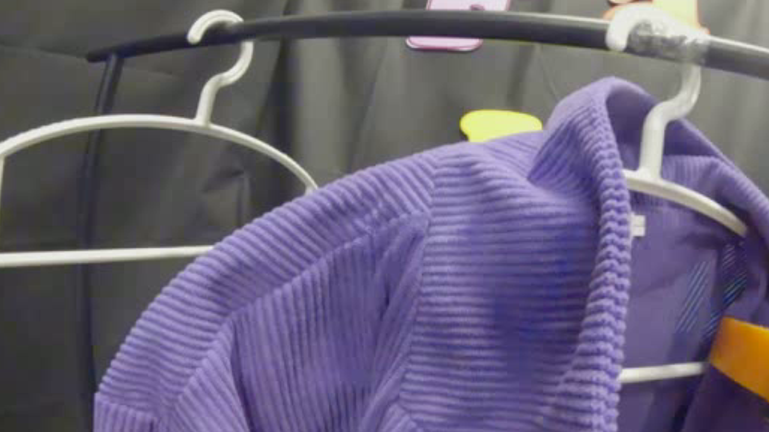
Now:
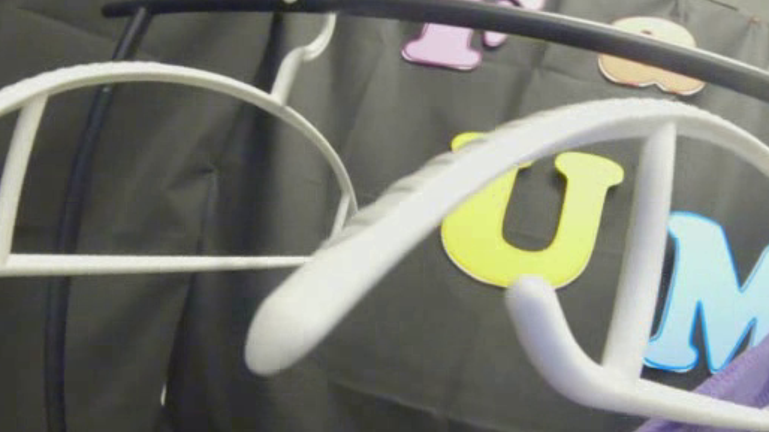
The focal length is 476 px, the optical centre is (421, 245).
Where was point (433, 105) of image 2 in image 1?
[440, 87]
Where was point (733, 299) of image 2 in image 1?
hidden
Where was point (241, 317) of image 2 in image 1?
hidden
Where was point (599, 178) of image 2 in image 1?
hidden
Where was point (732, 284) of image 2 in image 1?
hidden
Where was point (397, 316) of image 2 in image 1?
hidden
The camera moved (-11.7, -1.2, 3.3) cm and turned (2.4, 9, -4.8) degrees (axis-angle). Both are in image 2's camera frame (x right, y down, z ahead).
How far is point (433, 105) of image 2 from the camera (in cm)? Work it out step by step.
Match in image 1: (440, 87)
Lens distortion: too large to triangulate
Depth by eye: about 102.3 cm
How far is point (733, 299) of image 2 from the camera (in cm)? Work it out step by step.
Match in image 1: hidden, so can't triangulate
Depth by eye: about 77.8 cm
